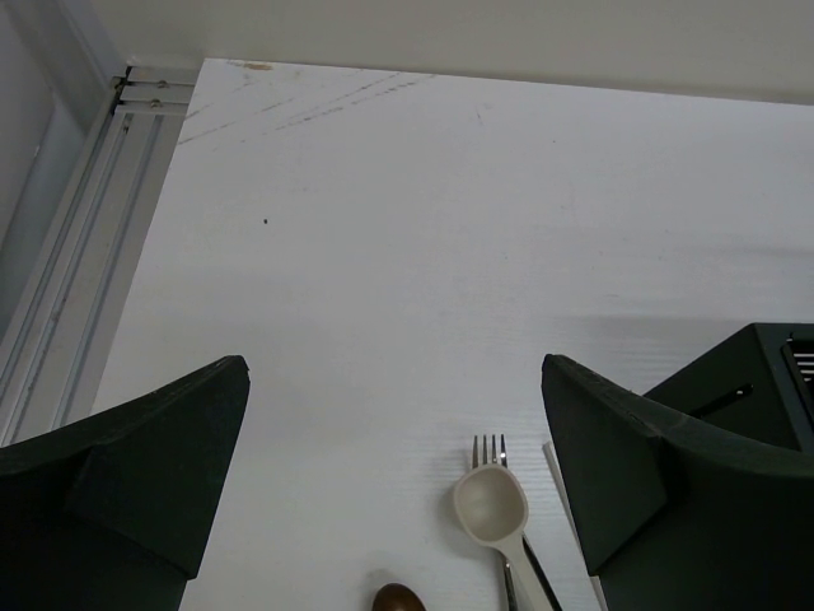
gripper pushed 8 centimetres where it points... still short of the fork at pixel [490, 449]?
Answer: no
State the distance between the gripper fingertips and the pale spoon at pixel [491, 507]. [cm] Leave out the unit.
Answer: 21.8
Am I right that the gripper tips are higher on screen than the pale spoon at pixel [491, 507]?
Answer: yes
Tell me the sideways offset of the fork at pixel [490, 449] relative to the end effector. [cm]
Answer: right by 6.2
